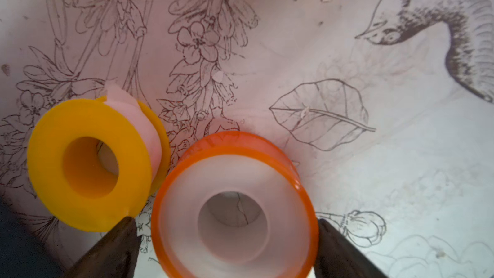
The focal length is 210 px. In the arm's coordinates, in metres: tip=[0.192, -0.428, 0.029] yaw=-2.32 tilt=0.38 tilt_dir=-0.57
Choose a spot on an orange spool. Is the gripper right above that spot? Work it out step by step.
Orange spool: pixel (232, 219)
Spot straight below the gripper: (227, 209)
Offset right in the image ≈ 0.003 m
Offset up in the image ≈ -0.004 m
Image right, in the arm's axes = (cos(yaw), sin(yaw)) = (cos(-2.32), sin(-2.32)) = (-0.681, -0.732)
Image up, in the arm's axes = (-sin(yaw), cos(yaw)) = (0.732, -0.681)
Move = offset right × image right + offset up × image up = 0.003 × (-0.681, -0.732) + (-0.004) × (0.732, -0.681) = (-0.005, 0.001) m
New position = tip + move = (0.192, -0.428) + (-0.005, 0.001) = (0.187, -0.427) m
Length of the move = √((-0.005)² + 0.001²) = 0.005 m
Lined up (within 0.02 m)? 0.005 < 0.02, so yes
